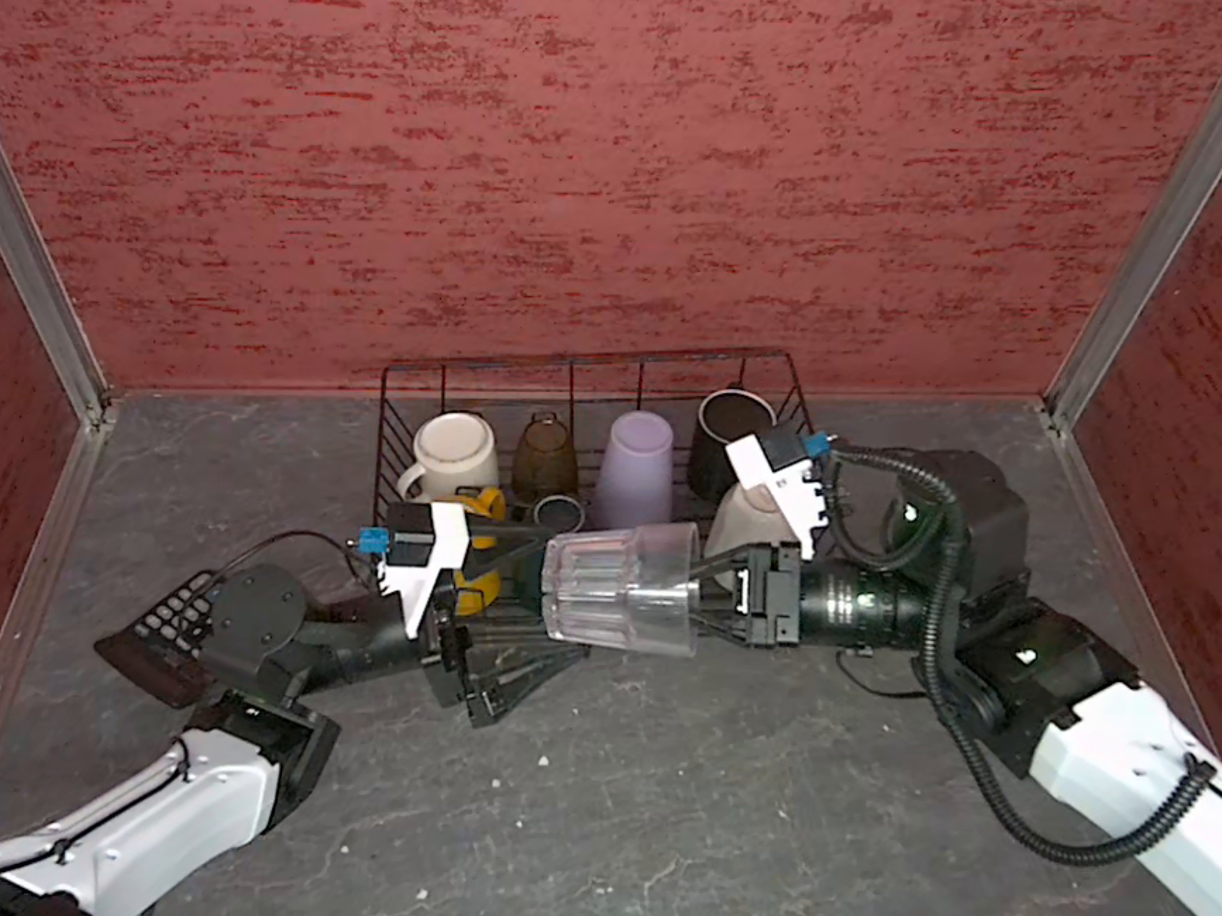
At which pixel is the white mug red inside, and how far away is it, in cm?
(453, 453), 104.6 cm
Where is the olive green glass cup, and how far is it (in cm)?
(544, 455), 105.4 cm
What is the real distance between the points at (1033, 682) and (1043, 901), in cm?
43.6
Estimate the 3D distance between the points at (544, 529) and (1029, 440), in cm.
76.7
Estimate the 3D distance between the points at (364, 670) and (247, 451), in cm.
58.9
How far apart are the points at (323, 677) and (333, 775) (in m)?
0.294
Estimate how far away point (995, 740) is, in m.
0.574
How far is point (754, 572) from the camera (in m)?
0.639
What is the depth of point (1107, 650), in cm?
55.7
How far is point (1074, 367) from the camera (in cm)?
122.4
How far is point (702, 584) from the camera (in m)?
0.672
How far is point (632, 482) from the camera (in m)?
1.026
